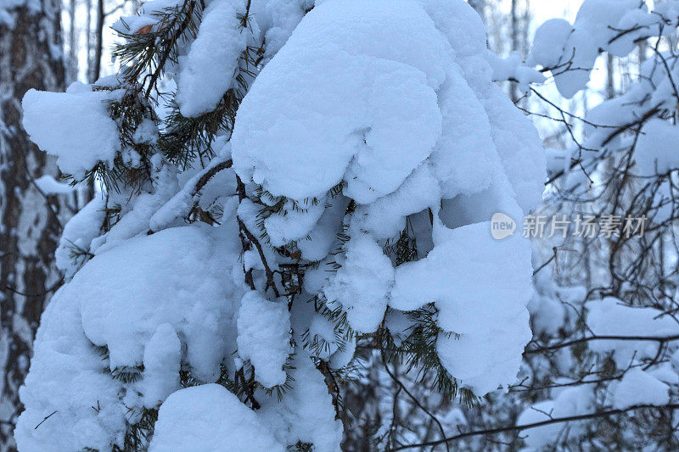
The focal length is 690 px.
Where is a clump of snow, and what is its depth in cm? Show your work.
Pixel: (473, 304)
Edge pixels: (452, 231), (496, 387)
Size in the image = √((496 − 452)² + (387 − 231)²) = 162 px
Actual size ≈ 24.6 cm
Depth = focal length × actual size ÷ size in the image = 690 × 24.6 ÷ 162 = 104.8 cm
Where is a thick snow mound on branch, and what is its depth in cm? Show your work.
Pixel: (134, 332)
Edge pixels: (20, 442), (236, 233)
Size in the image = √((236 − 20)² + (442 − 233)²) = 301 px
Actual size ≈ 54.8 cm
Depth = focal length × actual size ÷ size in the image = 690 × 54.8 ÷ 301 = 125.6 cm
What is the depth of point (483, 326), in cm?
103.8
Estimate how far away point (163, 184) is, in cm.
142.5
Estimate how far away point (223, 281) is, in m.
1.325
